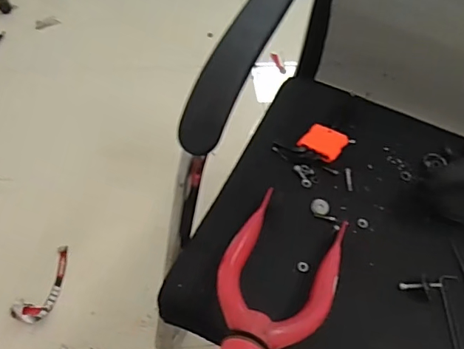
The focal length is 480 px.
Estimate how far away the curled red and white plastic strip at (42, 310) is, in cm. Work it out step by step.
Opposite edges: (67, 246), (11, 315)
Physical size: about 18.3 cm
Size in the image = sqrt((67 - 11)^2 + (315 - 246)^2) = 89 px
Depth = focal length * physical size / size in the image = 480 * 18.3 / 89 = 98.7 cm
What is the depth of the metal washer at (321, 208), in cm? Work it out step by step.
Opposite edges: (310, 207), (329, 207)
Physical size: about 2.5 cm
Size in the image = 329 - 310 = 19 px
Depth = focal length * physical size / size in the image = 480 * 2.5 / 19 = 63.2 cm
